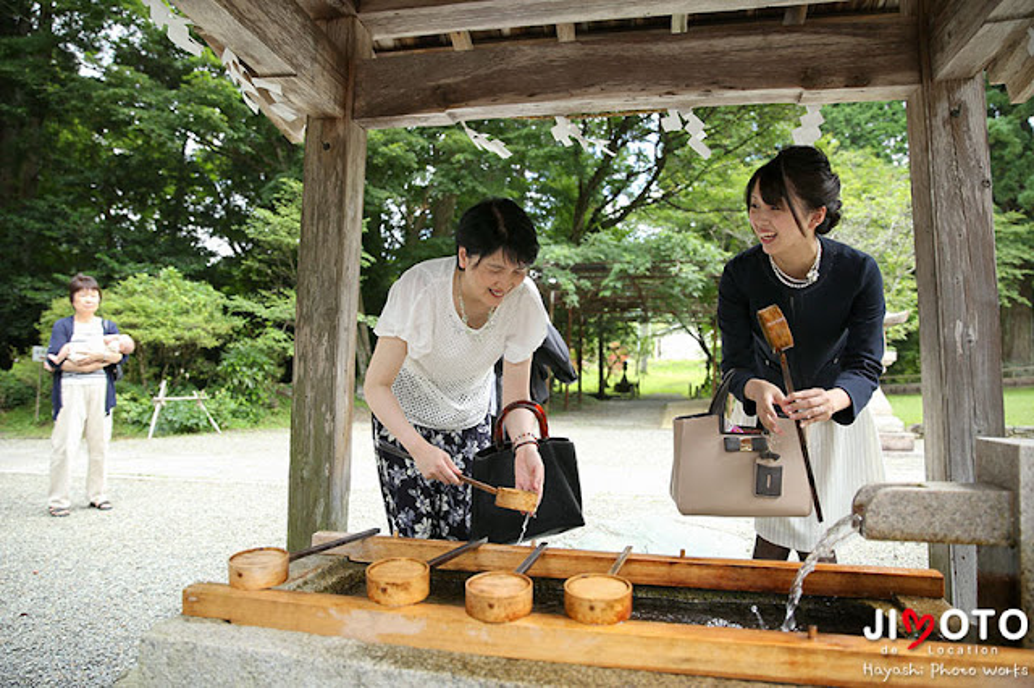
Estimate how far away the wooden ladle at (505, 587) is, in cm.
128.4
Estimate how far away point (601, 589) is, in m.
1.274
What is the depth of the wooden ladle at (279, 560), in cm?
153.9
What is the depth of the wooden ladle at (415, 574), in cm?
138.0
